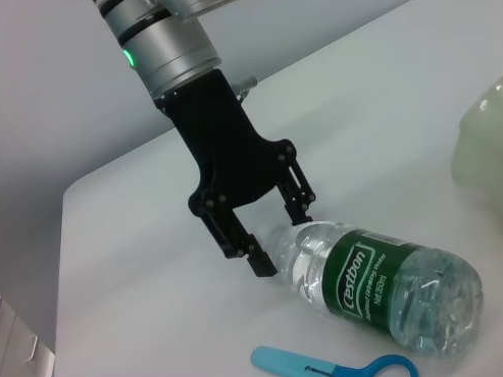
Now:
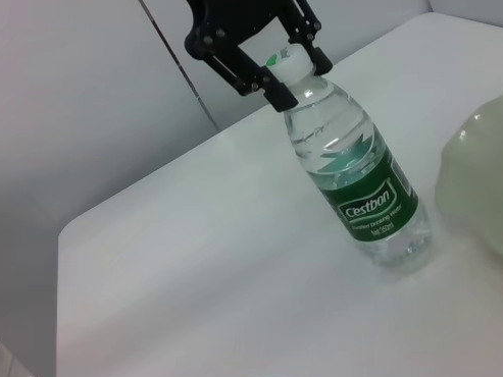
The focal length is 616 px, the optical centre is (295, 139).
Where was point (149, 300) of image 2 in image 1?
[155, 261]
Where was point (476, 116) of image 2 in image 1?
[498, 87]
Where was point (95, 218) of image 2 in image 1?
[102, 179]
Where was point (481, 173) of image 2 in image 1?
[500, 145]
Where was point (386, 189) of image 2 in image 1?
moved
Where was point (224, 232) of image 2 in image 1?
hidden
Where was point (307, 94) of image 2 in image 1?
moved
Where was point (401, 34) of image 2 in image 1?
[419, 4]
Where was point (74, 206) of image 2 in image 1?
[81, 166]
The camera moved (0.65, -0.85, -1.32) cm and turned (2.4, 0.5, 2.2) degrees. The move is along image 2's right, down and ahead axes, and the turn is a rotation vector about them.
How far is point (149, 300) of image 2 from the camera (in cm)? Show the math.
In image 1: (155, 261)
Lens distortion: small
Corrected for the turn = (155, 261) rotated by (-2.4, -0.5, -2.2) degrees = (153, 294)
Parallax in y = 294 - 300 = -6 px, too small to triangulate
Estimated depth ≈ 58.8 cm
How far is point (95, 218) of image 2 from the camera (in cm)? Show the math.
In image 1: (102, 179)
Lens distortion: small
Corrected for the turn = (102, 179) rotated by (-2.4, -0.5, -2.2) degrees = (98, 213)
Parallax in y = 213 - 218 = -5 px, too small to triangulate
Estimated depth ≈ 79.3 cm
